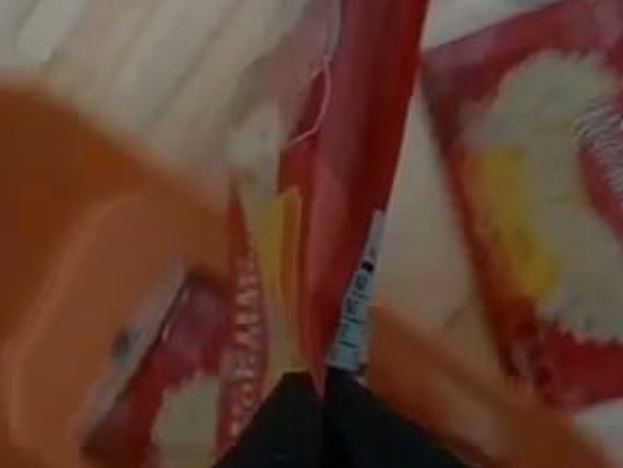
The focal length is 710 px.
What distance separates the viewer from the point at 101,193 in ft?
1.098

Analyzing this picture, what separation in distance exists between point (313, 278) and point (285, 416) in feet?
0.089

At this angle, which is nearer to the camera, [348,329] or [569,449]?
[348,329]

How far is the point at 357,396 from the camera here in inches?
3.65

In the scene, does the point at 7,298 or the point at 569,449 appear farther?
the point at 7,298

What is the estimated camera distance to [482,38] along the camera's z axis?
1.025 ft

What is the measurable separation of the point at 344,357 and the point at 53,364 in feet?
0.892

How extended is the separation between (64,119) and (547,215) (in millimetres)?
195

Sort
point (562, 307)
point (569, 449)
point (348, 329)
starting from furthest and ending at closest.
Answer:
point (562, 307) → point (569, 449) → point (348, 329)

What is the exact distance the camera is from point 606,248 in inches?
11.68

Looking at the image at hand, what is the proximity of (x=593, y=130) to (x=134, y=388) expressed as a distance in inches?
9.12

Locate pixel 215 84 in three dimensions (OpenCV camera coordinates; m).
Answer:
(-0.046, -0.069, 0.334)

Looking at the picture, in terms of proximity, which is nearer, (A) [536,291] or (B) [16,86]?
(B) [16,86]

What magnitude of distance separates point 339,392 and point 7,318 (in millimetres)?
286

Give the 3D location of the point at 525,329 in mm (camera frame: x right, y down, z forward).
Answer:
(89, 40, 299)

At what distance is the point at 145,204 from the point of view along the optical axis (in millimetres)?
335

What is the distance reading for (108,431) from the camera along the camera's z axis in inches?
12.96

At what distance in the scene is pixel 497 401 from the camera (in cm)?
24.1

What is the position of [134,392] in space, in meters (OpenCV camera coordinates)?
(-0.085, 0.076, 0.328)

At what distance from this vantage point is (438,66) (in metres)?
0.315

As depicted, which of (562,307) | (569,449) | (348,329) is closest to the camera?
(348,329)

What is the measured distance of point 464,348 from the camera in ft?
0.996

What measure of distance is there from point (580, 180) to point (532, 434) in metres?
0.116
